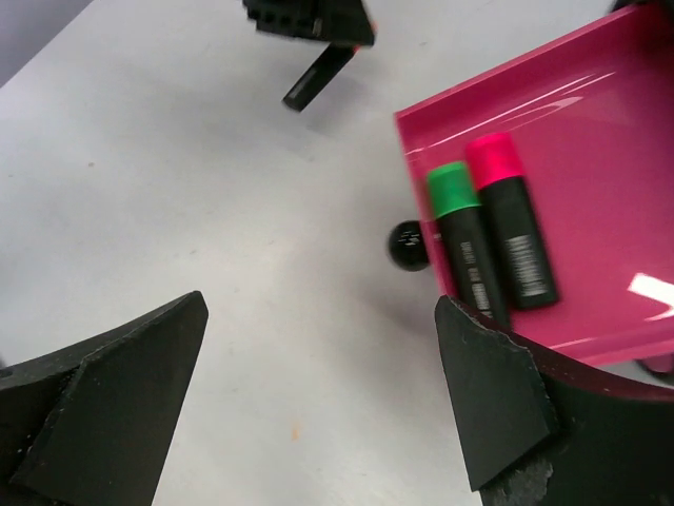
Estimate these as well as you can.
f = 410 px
distance the spot at [254, 337] to the spot at [292, 230] (millimetres):
107
front-most of the spot at [393, 424], the spot at [292, 230]:
spot at [393, 424]
the spot at [72, 375] depth (millimetres):
77
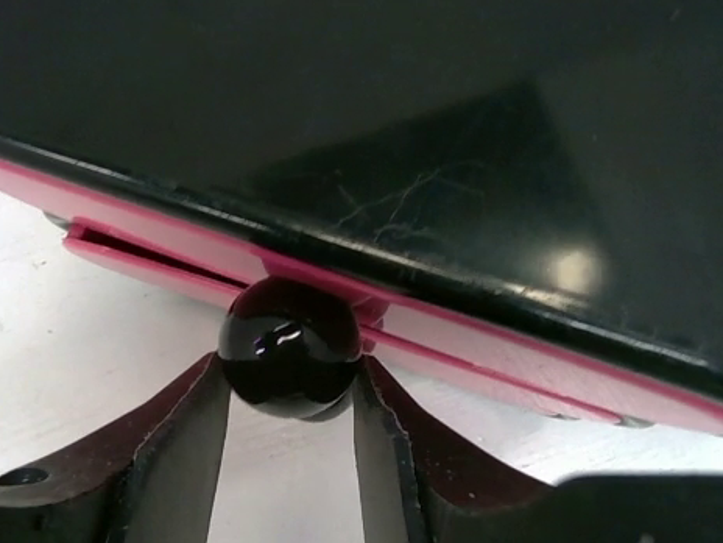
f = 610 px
distance the spot at [126, 440] to the spot at [309, 278] (millimetres):
48
front-most of the spot at [466, 239], the spot at [134, 400]:
spot at [466, 239]
the spot at [126, 440] depth (millimetres):
87
